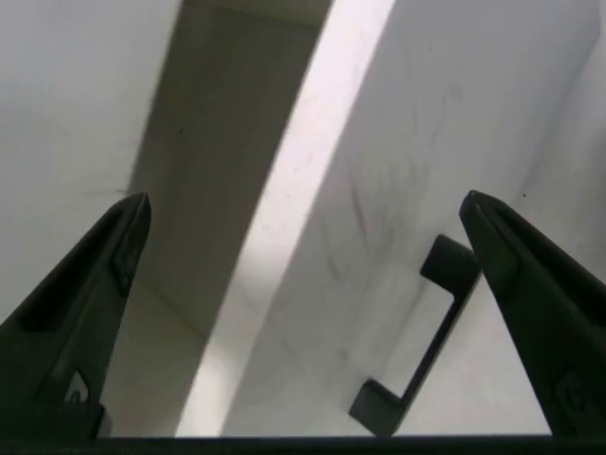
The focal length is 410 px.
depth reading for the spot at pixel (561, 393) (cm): 9.1
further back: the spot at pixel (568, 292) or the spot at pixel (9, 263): spot at pixel (9, 263)
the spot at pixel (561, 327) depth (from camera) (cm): 9.0
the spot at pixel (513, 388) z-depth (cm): 53.4
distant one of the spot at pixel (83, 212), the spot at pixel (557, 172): spot at pixel (557, 172)
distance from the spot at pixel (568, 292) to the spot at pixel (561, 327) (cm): 0.9
